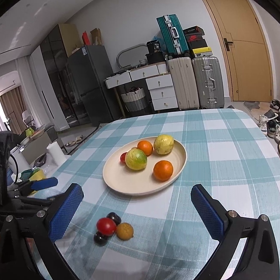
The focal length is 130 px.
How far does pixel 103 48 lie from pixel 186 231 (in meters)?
2.739

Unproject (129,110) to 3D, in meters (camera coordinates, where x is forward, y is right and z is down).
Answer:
(2.194, -0.181, -0.489)

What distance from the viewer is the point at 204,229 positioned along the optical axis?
157 millimetres

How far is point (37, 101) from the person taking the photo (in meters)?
2.724

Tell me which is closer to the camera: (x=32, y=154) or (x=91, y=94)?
(x=32, y=154)

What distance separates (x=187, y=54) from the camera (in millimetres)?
1498

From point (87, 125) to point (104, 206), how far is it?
2.807 metres

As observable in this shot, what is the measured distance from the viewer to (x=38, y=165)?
2.576 ft

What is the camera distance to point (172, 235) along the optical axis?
166mm

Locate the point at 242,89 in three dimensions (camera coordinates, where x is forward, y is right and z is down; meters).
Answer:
(1.780, 1.896, -0.978)

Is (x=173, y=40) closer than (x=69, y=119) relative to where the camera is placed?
Yes

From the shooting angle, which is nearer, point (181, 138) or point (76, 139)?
point (181, 138)

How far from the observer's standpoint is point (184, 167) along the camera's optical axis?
0.964 feet

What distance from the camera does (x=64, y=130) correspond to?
311.9cm

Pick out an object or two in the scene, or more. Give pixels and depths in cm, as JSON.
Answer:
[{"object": "red tomato", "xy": [106, 225], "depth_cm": 17.4}, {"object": "checked tablecloth", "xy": [227, 151], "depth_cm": 29.3}, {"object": "tan fruit", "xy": [124, 231], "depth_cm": 17.1}, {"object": "fruit-laden plate", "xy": [130, 183], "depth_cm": 29.5}]

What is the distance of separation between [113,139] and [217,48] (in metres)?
2.343

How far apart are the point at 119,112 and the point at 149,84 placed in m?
0.834

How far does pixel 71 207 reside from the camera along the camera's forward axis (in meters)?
0.080
